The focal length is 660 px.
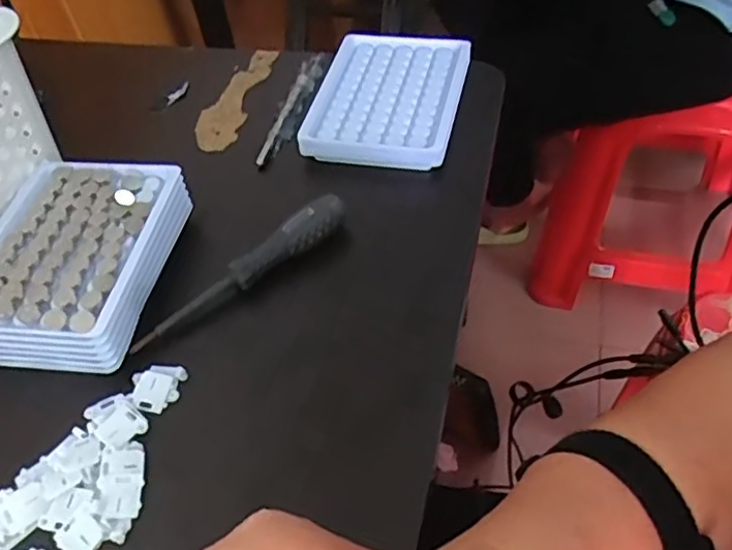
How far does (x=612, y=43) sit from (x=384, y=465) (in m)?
0.77

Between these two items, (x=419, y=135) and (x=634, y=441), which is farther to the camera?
(x=419, y=135)

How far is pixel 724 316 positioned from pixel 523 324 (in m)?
0.74

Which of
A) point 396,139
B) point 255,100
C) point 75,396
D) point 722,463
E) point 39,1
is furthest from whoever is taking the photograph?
point 39,1

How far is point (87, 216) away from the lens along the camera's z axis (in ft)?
1.25

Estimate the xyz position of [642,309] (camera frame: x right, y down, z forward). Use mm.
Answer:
(497, 62, 1177)

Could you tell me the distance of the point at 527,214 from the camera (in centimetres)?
134.7

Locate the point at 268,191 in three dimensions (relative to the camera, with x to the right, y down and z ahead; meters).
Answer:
(-0.066, -0.056, 0.442)

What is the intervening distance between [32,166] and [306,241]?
0.19 meters

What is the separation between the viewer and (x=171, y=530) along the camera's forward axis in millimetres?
294

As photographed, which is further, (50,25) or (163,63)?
(50,25)

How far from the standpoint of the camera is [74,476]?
1.010ft

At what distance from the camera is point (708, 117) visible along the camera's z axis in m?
1.00

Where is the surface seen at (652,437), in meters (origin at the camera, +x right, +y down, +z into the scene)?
(0.124, 0.071, 0.284)

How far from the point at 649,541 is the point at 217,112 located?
400 millimetres

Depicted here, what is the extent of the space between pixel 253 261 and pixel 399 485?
0.510ft

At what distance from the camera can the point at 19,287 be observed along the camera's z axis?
1.146ft

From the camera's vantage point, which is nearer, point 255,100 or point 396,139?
point 396,139

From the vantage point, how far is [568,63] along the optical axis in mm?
912

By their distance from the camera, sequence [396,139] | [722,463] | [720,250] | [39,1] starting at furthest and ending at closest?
1. [720,250]
2. [39,1]
3. [396,139]
4. [722,463]

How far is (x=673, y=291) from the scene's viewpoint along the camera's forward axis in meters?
1.16

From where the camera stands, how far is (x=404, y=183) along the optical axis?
439mm

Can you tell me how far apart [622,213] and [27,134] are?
1.23m
